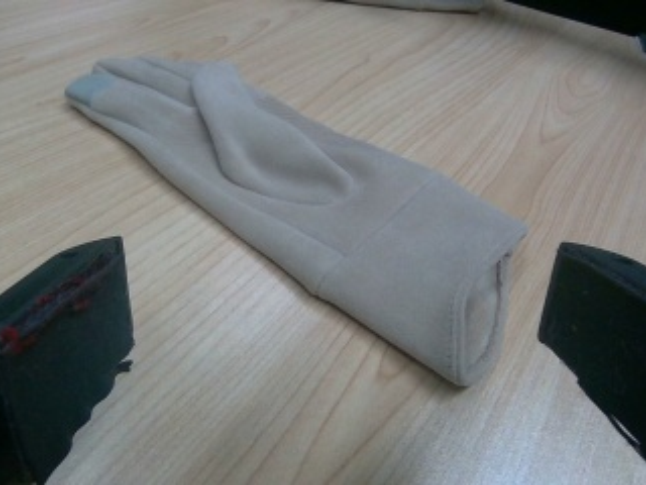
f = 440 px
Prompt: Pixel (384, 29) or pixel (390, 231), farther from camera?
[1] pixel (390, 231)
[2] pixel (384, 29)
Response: 2

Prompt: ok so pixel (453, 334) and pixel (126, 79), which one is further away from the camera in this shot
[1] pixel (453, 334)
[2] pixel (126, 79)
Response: 2

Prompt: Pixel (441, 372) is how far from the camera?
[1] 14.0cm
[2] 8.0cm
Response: 1

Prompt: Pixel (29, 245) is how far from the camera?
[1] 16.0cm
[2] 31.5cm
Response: 1

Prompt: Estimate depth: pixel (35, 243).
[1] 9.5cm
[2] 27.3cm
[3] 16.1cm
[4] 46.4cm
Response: 3

